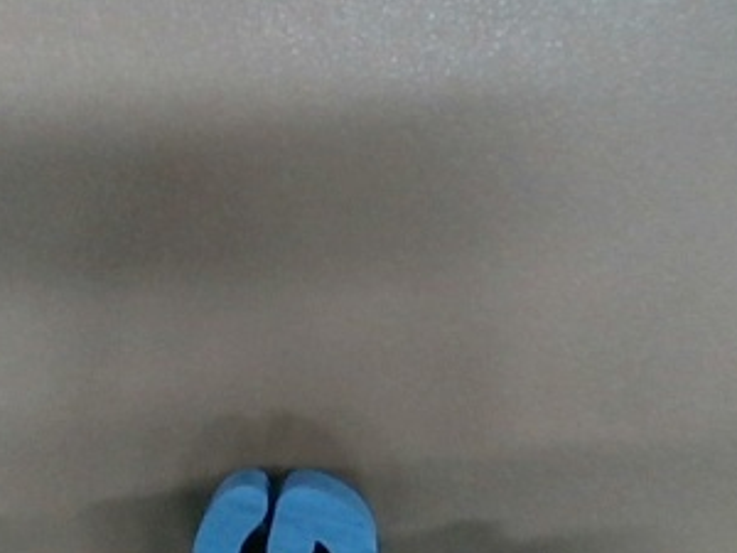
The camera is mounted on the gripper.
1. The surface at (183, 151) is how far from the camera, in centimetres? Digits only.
15.1
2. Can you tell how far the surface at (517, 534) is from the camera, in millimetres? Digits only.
168
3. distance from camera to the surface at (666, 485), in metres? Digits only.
0.167
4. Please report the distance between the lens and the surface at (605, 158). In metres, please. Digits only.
0.154
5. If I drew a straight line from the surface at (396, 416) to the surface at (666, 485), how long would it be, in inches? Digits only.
1.9
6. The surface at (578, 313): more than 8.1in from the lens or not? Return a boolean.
false
